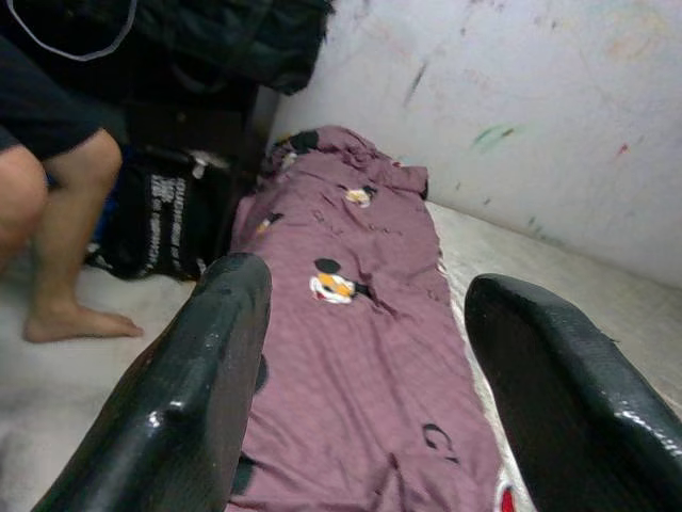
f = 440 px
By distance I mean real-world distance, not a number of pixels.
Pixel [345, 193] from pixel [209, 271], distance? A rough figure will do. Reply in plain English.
Taking depth into account, pixel [345, 193] and pixel [209, 271] are 1050 mm apart.
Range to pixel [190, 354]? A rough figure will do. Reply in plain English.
The image puts pixel [190, 354] at a depth of 62 mm.
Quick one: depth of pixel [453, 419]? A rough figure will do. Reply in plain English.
The depth at pixel [453, 419] is 584 mm.
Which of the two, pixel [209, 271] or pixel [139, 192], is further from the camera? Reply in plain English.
Measured from the camera, the farther of pixel [209, 271] and pixel [139, 192] is pixel [139, 192].
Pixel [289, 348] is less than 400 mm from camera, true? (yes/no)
No.
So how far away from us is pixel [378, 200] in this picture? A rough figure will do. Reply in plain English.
Pixel [378, 200] is at a depth of 1175 mm.
